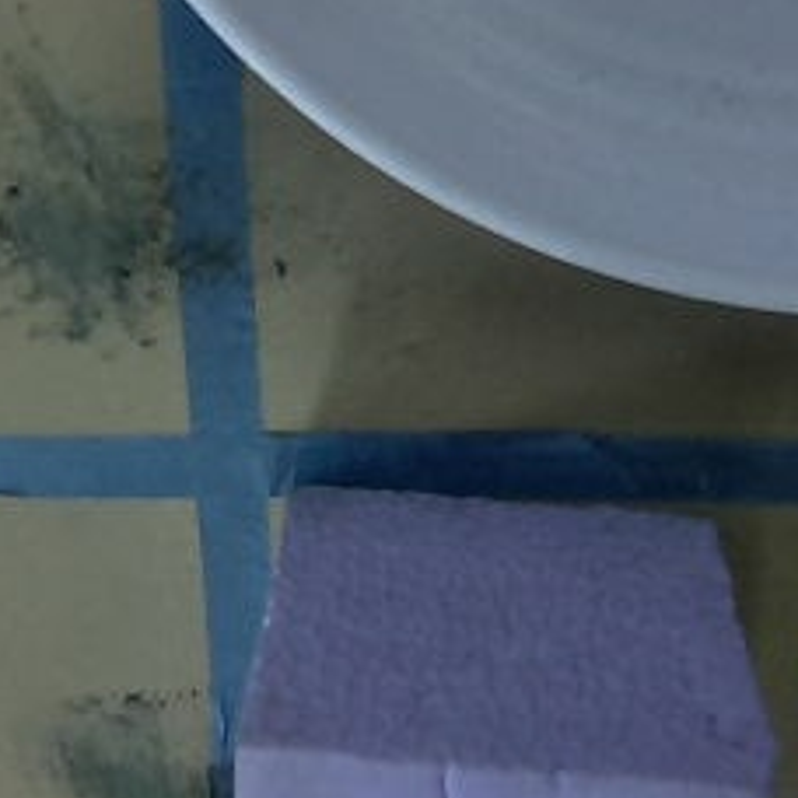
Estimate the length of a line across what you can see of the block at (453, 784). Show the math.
Physical size ≈ 5.5 cm
Endpoints: (236, 784), (768, 784)
Size in pixels = 768 - 236 = 532 px
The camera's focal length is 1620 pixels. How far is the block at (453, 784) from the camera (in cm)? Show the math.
Depth = focal length * physical size / size in pixels = 1620 * 5.5 / 532 = 16.7 cm
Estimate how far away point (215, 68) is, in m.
0.208
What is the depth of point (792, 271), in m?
0.183
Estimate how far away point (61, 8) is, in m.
0.207
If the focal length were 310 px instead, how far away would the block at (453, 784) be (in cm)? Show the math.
Depth = focal length * physical size / size in pixels = 310 * 5.5 / 532 = 3.2 cm
